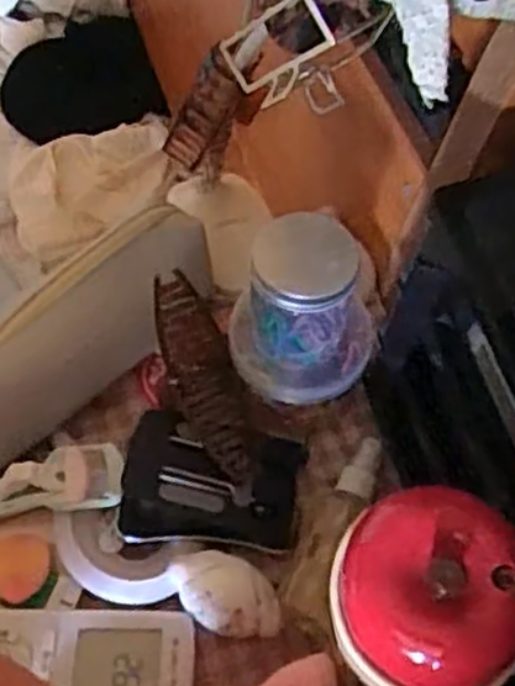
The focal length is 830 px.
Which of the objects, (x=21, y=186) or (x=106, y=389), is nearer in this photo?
(x=106, y=389)

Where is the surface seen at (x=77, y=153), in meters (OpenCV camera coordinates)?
(-0.217, -0.230, 0.997)

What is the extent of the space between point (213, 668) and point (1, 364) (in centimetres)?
20.0

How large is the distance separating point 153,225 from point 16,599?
223 millimetres

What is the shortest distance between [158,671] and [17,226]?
633mm

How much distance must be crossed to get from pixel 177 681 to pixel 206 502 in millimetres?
89

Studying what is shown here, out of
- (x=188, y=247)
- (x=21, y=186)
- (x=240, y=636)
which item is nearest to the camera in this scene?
(x=240, y=636)

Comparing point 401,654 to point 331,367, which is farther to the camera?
point 331,367

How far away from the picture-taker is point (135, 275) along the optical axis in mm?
502

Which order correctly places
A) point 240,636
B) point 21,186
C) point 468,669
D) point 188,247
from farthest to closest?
point 21,186 > point 188,247 > point 240,636 > point 468,669

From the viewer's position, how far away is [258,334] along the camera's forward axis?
1.535 feet

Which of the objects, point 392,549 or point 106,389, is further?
point 106,389

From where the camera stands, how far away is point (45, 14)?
44.48 inches

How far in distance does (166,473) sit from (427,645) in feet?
0.65

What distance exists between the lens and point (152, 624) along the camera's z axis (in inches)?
17.61

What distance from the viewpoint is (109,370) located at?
513 millimetres

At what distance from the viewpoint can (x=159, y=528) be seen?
464 millimetres

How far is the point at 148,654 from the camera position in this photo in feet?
1.45

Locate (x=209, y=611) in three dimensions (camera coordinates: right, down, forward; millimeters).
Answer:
(-24, 138, 441)

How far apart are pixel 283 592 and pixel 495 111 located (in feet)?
0.91

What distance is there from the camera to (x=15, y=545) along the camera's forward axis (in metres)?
0.47

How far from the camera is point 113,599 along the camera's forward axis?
1.483ft

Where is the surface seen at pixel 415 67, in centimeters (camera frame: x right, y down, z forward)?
(6.4, -11.1, 32.6)
